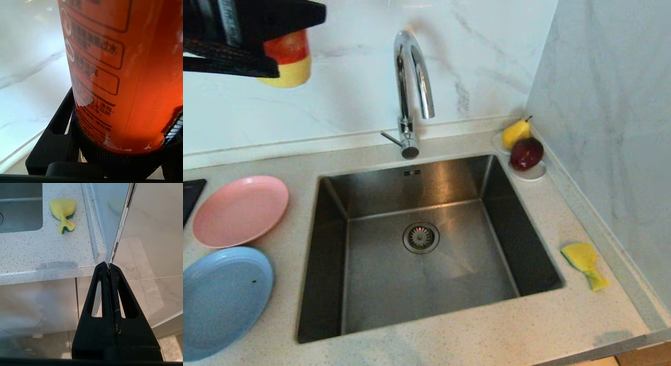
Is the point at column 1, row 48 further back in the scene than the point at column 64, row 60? no
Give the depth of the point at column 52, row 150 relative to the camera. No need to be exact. approximately 69 mm
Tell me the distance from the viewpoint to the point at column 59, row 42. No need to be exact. approximately 459 mm
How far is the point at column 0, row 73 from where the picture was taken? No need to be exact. approximately 417 mm
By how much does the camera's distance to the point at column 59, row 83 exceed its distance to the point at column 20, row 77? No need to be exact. approximately 82 mm
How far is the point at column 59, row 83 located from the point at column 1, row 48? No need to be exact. approximately 195 mm
